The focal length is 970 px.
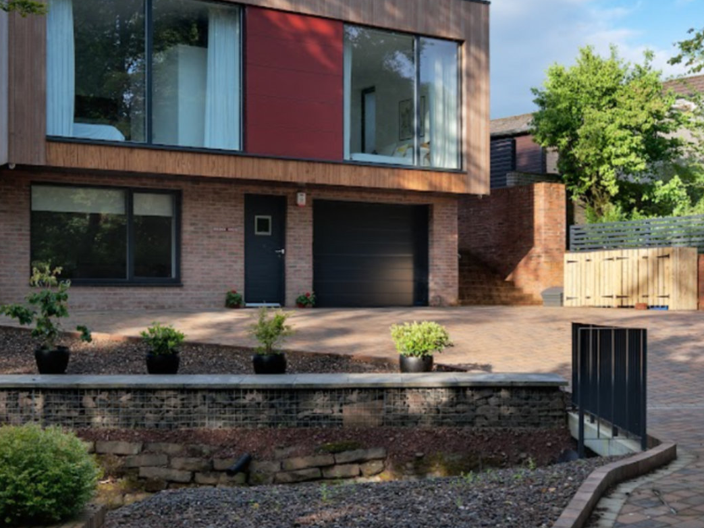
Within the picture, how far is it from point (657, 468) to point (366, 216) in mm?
13871

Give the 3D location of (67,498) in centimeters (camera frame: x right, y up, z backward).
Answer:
(-151, -124, -522)

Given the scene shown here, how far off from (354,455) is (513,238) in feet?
53.5

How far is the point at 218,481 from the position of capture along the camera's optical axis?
9252 mm

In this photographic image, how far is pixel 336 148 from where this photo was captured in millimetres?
19558

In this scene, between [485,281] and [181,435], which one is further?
[485,281]

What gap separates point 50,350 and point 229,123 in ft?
28.5

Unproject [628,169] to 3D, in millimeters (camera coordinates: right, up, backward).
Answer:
(7811, 2691, -27647)

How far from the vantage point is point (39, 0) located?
52.4 ft

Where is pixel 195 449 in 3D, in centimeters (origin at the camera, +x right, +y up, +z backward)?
(-151, -177, -943)

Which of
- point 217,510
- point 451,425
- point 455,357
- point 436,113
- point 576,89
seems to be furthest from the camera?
point 576,89

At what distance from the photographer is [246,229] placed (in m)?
19.2

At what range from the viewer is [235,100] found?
18382mm

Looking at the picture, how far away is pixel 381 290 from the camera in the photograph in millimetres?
21196

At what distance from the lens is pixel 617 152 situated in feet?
89.4

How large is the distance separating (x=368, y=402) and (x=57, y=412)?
3.09 m

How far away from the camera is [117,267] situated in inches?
700

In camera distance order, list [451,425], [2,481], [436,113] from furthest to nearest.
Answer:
[436,113] > [451,425] > [2,481]

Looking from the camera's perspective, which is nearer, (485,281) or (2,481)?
(2,481)

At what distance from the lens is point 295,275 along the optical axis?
19771 millimetres

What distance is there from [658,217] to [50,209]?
15.6m

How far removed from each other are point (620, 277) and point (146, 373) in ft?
44.4

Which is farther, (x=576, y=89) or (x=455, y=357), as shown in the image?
(x=576, y=89)
